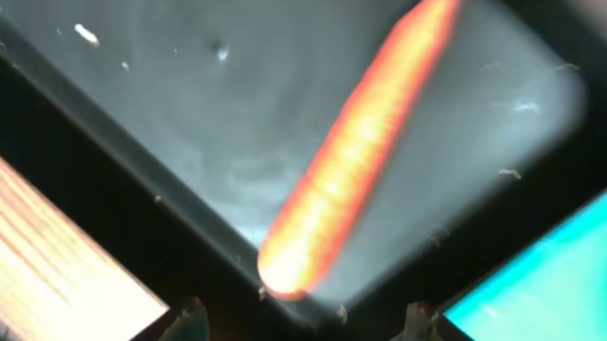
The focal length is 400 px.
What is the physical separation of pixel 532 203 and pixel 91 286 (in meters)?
0.25

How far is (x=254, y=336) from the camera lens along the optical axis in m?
0.19

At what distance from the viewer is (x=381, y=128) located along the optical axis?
0.526 ft

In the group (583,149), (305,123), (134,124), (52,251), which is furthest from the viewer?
(52,251)

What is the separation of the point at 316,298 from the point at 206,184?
81 millimetres

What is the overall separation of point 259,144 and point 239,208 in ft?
0.12

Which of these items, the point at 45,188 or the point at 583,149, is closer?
the point at 583,149

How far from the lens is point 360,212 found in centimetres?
17.8

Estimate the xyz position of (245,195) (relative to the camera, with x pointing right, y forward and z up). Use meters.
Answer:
(-0.029, 0.194, -0.012)

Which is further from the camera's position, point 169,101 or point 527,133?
point 169,101

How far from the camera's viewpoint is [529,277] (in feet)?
0.54

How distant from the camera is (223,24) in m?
0.17

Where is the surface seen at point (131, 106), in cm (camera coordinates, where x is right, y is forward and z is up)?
(-8.5, 19.8, 3.2)

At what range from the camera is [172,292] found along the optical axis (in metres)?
0.18

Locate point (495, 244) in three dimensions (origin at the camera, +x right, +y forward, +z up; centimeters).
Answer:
(6.9, 14.1, -2.6)

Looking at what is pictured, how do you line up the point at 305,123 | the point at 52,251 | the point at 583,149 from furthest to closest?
the point at 52,251 → the point at 305,123 → the point at 583,149

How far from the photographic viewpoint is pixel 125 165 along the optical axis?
0.686 ft

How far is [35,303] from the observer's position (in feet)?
0.89

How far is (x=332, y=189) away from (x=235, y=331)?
0.08m

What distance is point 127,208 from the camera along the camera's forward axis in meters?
0.20

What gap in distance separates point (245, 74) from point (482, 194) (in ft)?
0.37

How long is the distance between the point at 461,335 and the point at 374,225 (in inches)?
4.18
